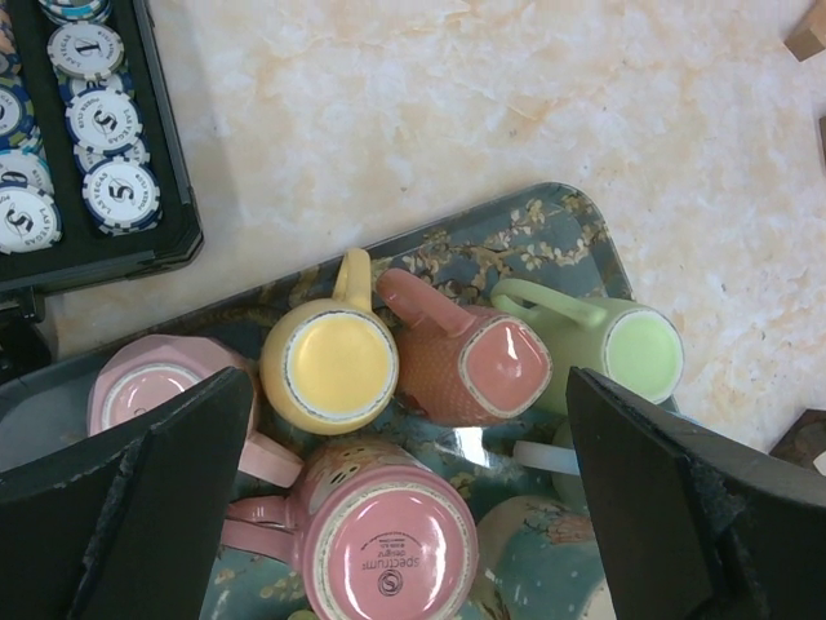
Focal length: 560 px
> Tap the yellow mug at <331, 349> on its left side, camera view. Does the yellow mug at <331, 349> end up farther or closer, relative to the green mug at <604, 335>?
closer
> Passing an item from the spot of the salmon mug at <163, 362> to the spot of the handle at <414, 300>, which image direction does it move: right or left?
right
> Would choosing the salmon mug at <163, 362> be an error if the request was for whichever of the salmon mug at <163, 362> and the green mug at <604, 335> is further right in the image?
yes
